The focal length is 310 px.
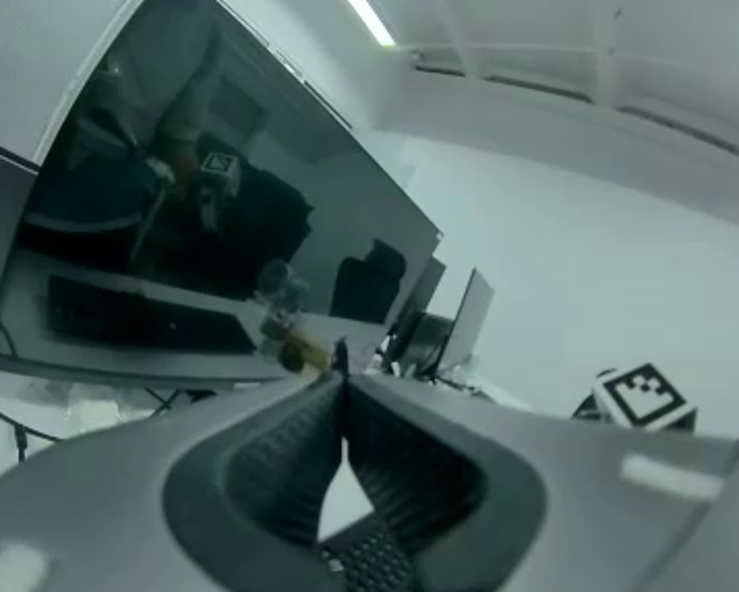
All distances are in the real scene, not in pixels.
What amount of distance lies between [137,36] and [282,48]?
317.4 centimetres

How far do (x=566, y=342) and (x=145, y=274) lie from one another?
9.417 feet

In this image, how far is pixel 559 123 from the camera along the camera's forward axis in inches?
103.89

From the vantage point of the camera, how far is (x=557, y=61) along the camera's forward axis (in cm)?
237.1

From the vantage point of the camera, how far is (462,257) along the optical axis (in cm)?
289.7

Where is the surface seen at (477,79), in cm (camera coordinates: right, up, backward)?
(137.7, 253.1, -309.2)

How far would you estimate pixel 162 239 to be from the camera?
0.787 ft

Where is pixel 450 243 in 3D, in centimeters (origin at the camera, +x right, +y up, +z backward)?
(78.9, 49.4, -297.1)

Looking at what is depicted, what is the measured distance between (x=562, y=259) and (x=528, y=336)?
71.5 centimetres

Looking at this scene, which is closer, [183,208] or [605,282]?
[183,208]

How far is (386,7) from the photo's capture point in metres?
2.453

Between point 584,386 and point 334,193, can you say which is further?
point 584,386

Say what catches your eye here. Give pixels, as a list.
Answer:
- keyboard [375, 584]

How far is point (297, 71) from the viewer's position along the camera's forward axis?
255.4 centimetres

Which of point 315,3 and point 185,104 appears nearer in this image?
point 185,104

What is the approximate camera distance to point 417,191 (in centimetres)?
319.1

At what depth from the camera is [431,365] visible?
1399 millimetres

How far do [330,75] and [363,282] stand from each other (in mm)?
3371
